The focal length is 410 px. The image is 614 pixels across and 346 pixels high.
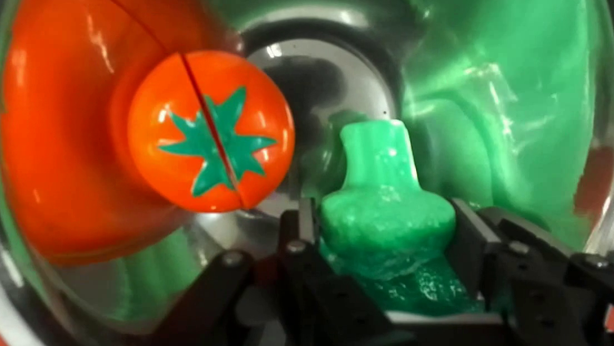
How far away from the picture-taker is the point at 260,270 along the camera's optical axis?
11.9 cm

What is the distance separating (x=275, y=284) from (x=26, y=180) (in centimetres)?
8.1

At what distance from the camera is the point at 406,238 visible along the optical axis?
140 mm

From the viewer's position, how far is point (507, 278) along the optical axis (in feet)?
0.348

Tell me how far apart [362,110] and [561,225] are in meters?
0.093

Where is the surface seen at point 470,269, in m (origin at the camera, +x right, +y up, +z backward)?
(0.056, -0.033, -0.141)

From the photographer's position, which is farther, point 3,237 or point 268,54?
point 268,54

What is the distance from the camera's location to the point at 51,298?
0.127 meters

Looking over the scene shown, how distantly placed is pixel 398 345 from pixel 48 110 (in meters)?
0.120

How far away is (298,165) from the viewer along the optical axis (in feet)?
0.629

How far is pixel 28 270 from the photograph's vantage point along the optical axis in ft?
0.402

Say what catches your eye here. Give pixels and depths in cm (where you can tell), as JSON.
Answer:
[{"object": "green toy", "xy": [381, 160], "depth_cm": 16.3}, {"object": "toy tomato", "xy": [252, 110]}]

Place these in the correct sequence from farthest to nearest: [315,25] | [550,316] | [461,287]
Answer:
[315,25] > [461,287] > [550,316]

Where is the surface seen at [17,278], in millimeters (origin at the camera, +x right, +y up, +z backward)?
(-86, -31, -120)

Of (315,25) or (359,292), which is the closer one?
(359,292)

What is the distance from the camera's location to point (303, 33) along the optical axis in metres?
0.182

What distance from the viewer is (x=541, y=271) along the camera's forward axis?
114 mm
